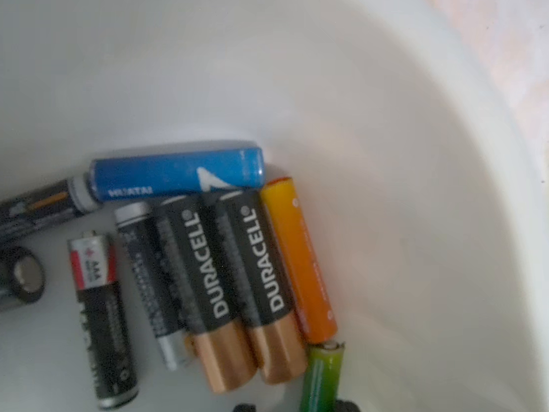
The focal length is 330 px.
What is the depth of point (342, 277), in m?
0.098
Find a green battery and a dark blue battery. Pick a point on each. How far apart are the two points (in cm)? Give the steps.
Green battery: at (325, 355), depth ≈ 9.0 cm
Dark blue battery: at (124, 178), depth ≈ 8.4 cm
Difference in the image plane ≈ 6.8 cm
Depth difference = 9.0 - 8.4 = 0.6 cm
Distance = sqrt(difference in the image plane^2 + depth difference^2) = sqrt(6.8^2 + 0.6^2) = 6.8 cm
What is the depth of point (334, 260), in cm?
9.7
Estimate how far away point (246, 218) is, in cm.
8.4
